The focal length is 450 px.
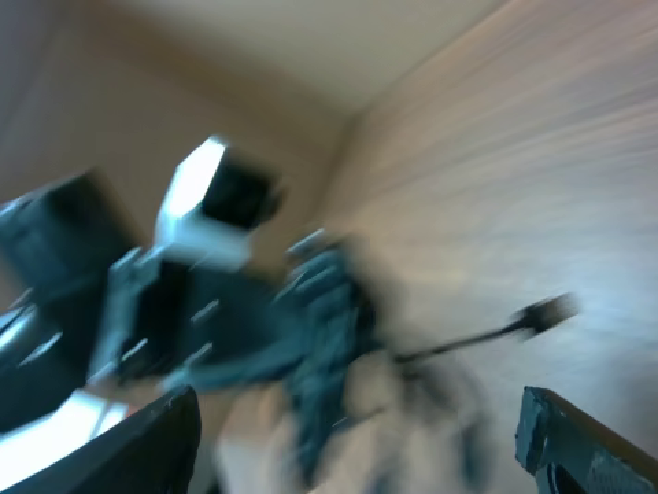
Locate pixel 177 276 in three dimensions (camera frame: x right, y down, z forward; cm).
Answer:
(-7.4, 1.5, 22.7)

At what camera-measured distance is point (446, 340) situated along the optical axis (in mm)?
385

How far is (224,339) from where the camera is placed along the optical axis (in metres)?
0.214

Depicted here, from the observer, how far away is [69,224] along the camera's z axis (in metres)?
0.257

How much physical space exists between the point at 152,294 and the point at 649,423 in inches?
10.00

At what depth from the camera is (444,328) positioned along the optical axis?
0.394 metres

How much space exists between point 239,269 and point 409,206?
36.6 cm

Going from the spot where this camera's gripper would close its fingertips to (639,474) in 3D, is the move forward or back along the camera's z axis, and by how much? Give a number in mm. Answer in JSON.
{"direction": "back", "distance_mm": 38}

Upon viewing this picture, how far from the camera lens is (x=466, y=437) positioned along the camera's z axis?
1.043 feet

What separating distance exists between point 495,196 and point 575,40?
0.523 feet

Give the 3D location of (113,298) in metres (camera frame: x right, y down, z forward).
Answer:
(-0.106, 0.025, 0.229)

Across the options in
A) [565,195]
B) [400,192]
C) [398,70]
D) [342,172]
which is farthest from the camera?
[342,172]

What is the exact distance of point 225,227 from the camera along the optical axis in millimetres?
249

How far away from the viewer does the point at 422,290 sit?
452 millimetres

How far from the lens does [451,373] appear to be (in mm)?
359

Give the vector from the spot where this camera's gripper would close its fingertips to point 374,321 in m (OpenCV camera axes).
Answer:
(0.012, -0.003, 0.094)

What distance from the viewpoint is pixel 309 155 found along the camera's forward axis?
1012 millimetres

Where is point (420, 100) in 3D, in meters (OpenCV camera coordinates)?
(0.143, -0.227, 0.680)

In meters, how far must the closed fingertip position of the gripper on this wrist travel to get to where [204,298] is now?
0.145

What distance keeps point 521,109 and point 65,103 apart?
876 millimetres

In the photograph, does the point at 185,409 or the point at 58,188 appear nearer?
the point at 185,409

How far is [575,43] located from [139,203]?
82.9 cm

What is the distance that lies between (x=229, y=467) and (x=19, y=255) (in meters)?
0.672

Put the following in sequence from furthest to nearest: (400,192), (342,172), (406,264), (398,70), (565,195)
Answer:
(342,172) > (398,70) > (400,192) > (406,264) > (565,195)

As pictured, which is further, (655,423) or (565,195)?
(565,195)

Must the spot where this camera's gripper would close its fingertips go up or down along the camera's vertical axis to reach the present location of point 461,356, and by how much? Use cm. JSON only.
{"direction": "down", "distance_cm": 5.5}

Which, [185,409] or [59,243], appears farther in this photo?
[59,243]
